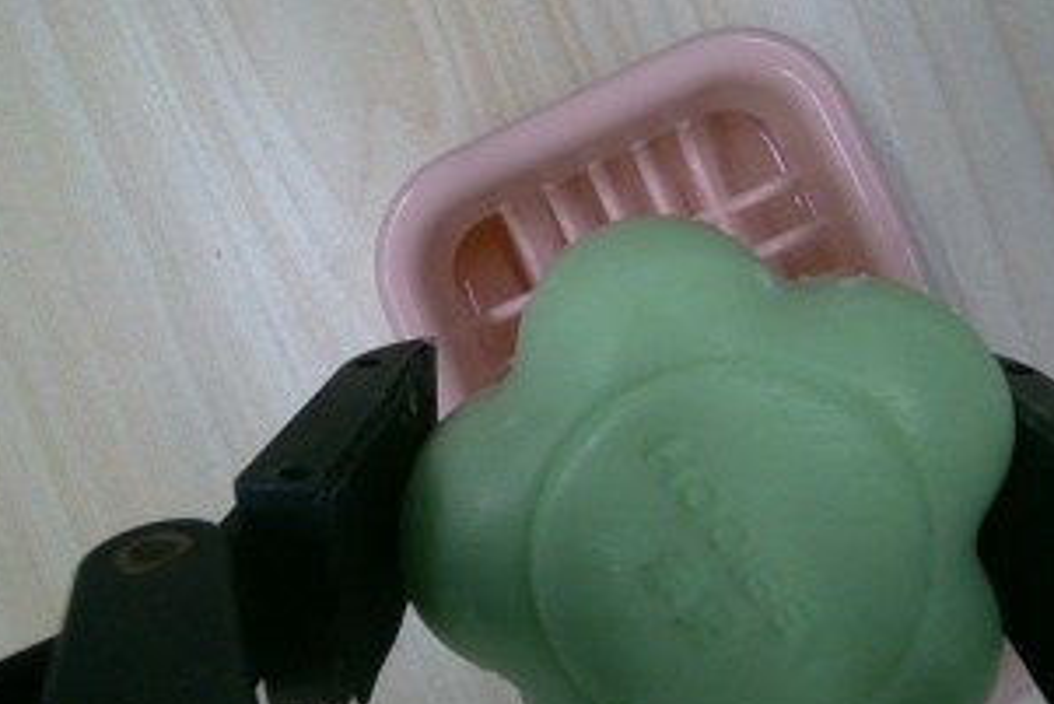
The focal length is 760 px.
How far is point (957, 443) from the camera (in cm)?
7.2
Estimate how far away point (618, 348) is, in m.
0.069
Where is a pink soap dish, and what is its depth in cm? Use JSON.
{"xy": [649, 176], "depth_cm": 14.7}
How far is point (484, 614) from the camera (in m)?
0.072
